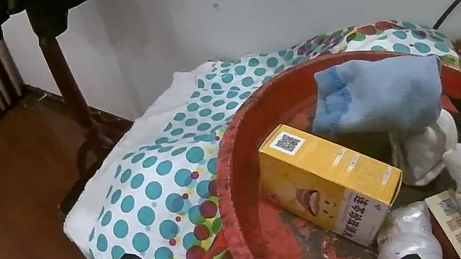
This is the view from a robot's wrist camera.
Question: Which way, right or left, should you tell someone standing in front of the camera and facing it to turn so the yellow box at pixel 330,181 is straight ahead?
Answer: Left.

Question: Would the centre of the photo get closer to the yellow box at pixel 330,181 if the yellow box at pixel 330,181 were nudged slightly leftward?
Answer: Yes.

